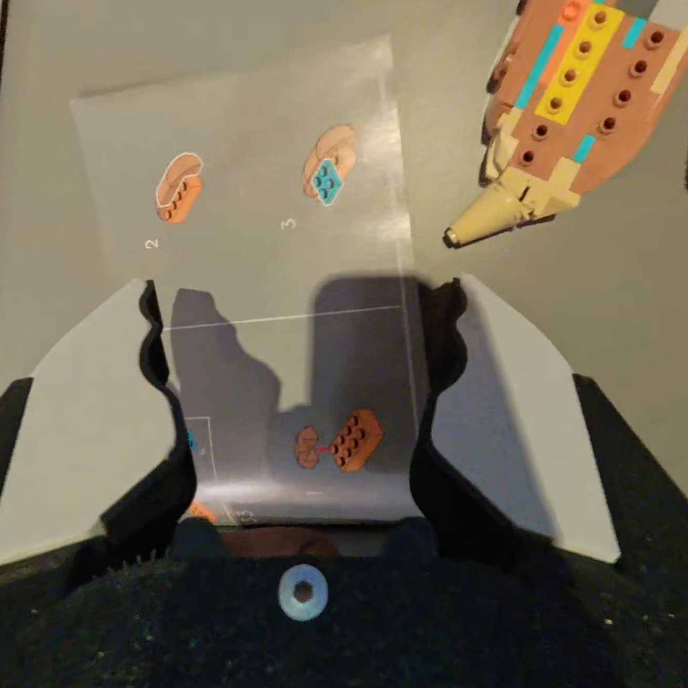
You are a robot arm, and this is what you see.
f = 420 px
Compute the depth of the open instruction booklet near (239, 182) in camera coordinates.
Roughly 153 mm.
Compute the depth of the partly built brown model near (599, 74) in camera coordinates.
Roughly 122 mm.
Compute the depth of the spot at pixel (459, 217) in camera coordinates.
Roughly 142 mm.
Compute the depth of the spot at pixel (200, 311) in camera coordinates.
Roughly 161 mm.
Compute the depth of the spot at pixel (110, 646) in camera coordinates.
Roughly 47 mm.
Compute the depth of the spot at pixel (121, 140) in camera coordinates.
Roughly 155 mm.
